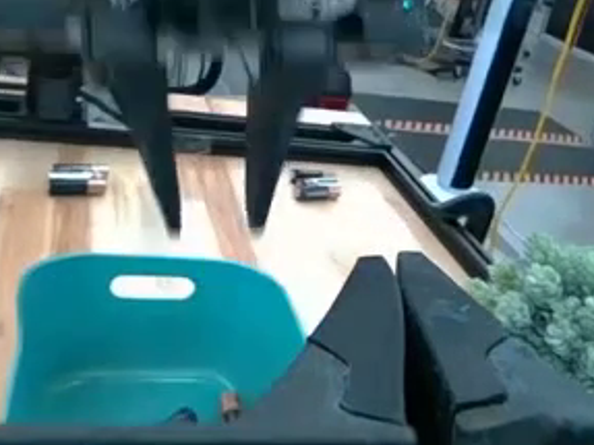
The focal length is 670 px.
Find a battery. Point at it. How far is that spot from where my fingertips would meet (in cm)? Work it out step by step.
Where the fingertips would meet: pixel (377, 287), depth ≈ 10.9 cm
Battery: pixel (71, 179), depth ≈ 58.5 cm
Forward = object depth − fingertip depth = 58.5 − 10.9 = 47.6 cm
Right of the fingertips ≈ -22.1 cm
Down from the fingertips ≈ -1.4 cm
Distance = √(forward² + right² + down²) = √(47.6² + (-22.1)² + (-1.4)²) = 52.5 cm
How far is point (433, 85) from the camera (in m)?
4.394
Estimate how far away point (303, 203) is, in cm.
67.4
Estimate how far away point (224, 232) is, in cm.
59.0
